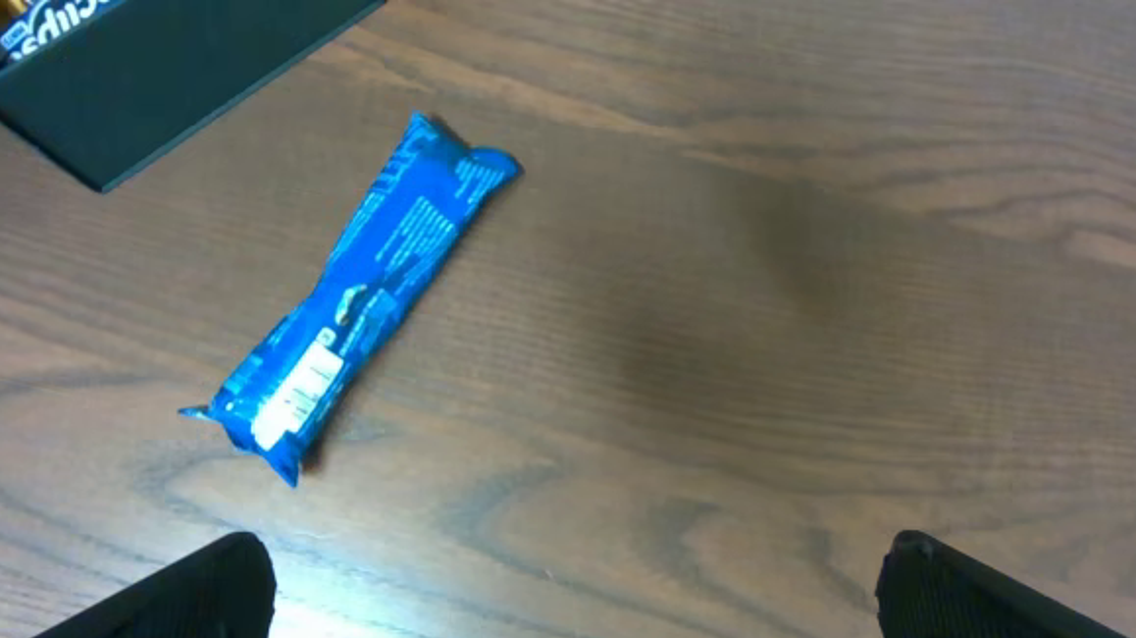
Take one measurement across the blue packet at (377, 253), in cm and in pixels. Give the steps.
Physical size: about 16.9 cm
Endpoints: (238, 448), (458, 141)
Apparent size = sqrt((458 - 238)^2 + (448 - 141)^2) = 378 px
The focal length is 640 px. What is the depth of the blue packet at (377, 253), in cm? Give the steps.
Depth = focal length * physical size / apparent size = 640 * 16.9 / 378 = 28.6 cm
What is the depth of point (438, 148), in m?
0.295
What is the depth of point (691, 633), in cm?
29.4
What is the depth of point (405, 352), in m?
0.310
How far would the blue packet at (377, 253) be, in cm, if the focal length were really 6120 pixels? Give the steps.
Depth = focal length * physical size / apparent size = 6120 * 16.9 / 378 = 273.6 cm
